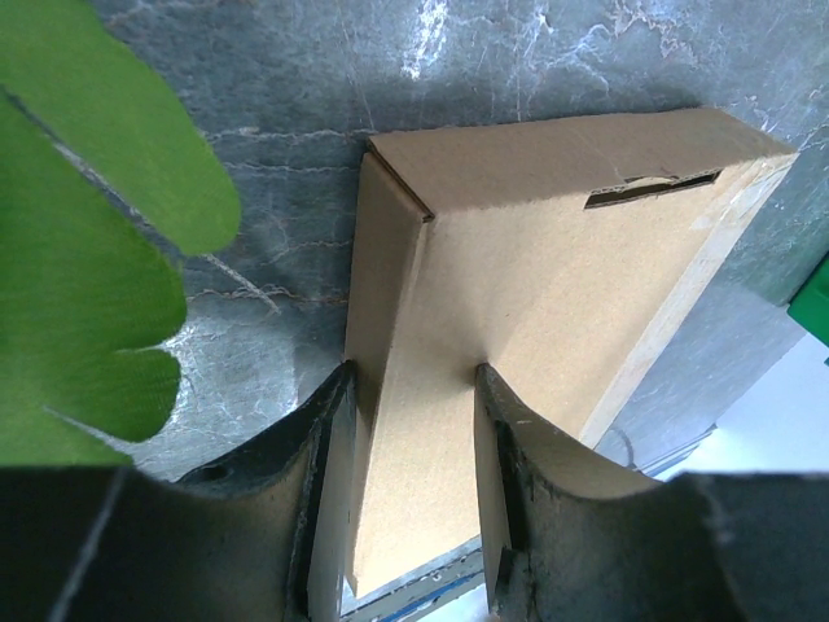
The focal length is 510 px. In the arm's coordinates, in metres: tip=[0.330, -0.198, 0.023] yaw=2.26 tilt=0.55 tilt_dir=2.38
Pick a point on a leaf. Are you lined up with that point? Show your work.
Leaf: pixel (75, 77)
Spot straight below the gripper: (414, 378)
Error right in the picture ~ -0.049 m
Error up in the picture ~ 0.091 m
Picture right, in the arm's axes = (cos(yaw), sin(yaw)) = (cos(2.26), sin(2.26)) = (-0.636, 0.772)
Picture up, in the arm's axes = (-sin(yaw), cos(yaw)) = (-0.772, -0.636)
Move = error right * picture right + error up * picture up = -0.049 * (-0.636, 0.772) + 0.091 * (-0.772, -0.636) = (-0.039, -0.096) m
New position = tip + move = (0.330, -0.198) + (-0.039, -0.096) = (0.291, -0.294) m
Distance to move = sqrt((-0.039)**2 + (-0.096)**2) = 0.104 m
Lined up (within 0.02 m)? 0.104 >= 0.02, so no
